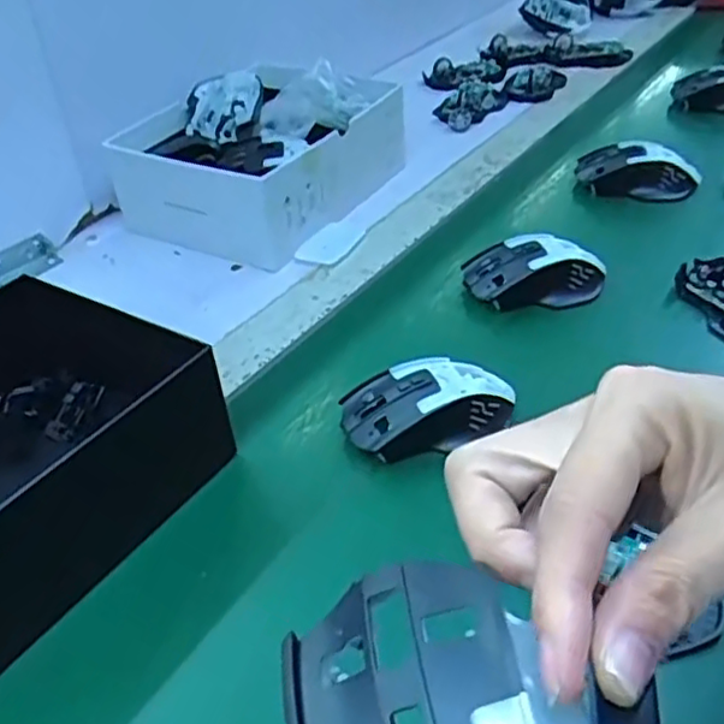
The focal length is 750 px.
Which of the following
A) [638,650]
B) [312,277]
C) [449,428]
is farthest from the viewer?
[312,277]

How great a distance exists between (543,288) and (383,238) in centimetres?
18.0

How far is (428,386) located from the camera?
0.471 meters

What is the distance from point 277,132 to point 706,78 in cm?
49.2

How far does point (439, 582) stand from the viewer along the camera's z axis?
0.192m

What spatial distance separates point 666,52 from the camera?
106.1cm

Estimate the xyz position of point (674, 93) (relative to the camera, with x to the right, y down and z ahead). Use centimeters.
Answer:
(35.8, -30.8, 87.6)

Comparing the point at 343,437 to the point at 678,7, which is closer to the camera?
the point at 343,437

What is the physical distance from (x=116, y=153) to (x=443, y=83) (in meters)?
0.518

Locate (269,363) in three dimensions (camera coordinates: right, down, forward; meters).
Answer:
(-0.069, 0.001, 0.565)

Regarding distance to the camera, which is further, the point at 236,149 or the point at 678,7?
the point at 678,7

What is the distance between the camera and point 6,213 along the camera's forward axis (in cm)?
68.2

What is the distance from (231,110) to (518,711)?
74.2cm

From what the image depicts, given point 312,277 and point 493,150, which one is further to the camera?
point 493,150

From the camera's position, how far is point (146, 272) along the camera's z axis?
0.681m

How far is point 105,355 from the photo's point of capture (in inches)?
20.14

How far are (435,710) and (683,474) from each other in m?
0.085

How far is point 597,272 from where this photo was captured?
1.972 feet

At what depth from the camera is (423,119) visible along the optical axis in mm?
914

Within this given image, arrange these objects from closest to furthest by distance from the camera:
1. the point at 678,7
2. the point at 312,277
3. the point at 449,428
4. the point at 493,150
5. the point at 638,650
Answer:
the point at 638,650 < the point at 449,428 < the point at 312,277 < the point at 493,150 < the point at 678,7

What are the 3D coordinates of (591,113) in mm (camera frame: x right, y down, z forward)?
(273, -296, 911)

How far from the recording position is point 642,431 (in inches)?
7.29

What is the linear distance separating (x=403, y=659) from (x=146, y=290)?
53.5cm
